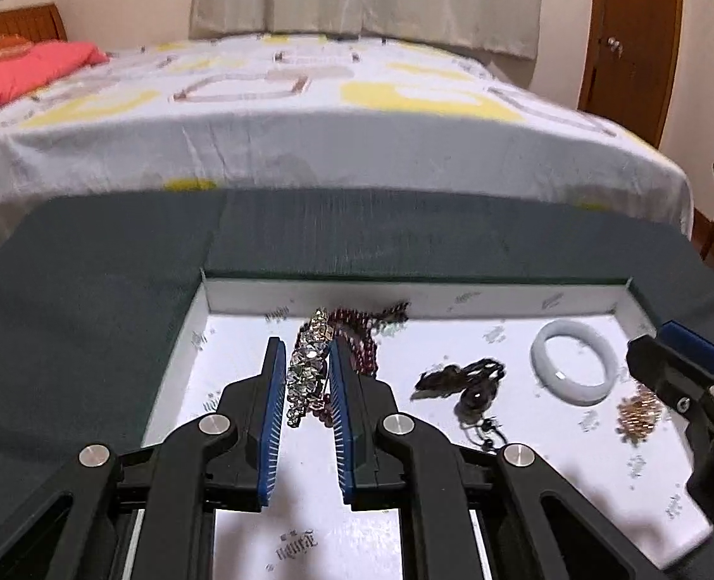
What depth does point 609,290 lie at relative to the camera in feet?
0.87

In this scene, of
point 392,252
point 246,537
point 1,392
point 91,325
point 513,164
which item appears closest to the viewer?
point 246,537

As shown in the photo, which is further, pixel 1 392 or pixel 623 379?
pixel 623 379

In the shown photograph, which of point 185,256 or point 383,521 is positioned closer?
point 383,521

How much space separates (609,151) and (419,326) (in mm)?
449

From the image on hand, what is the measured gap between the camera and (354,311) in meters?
0.25

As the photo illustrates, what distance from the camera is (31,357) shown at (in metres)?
0.19

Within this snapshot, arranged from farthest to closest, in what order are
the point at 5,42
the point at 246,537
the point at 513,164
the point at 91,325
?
1. the point at 5,42
2. the point at 513,164
3. the point at 91,325
4. the point at 246,537

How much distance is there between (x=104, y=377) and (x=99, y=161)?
377mm

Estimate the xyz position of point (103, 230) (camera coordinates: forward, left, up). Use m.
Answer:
(0.346, 0.266, 0.058)

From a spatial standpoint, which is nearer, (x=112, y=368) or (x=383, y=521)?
(x=383, y=521)

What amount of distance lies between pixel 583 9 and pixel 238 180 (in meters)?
2.14

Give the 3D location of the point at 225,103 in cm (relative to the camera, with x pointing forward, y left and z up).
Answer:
(45.9, 17.2, 24.9)

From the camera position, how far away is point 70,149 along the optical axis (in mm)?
414

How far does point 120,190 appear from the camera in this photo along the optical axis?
0.44m

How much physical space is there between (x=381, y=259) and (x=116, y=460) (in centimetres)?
30.1

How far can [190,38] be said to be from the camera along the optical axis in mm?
1432

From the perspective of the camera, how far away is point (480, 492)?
0.224ft

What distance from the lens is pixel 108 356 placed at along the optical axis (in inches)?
8.25

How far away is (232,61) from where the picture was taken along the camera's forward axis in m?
0.84

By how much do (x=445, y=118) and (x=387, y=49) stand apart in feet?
3.40

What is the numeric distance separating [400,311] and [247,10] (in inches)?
68.46

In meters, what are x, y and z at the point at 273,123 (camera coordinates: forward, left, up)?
(0.431, 0.098, 0.199)
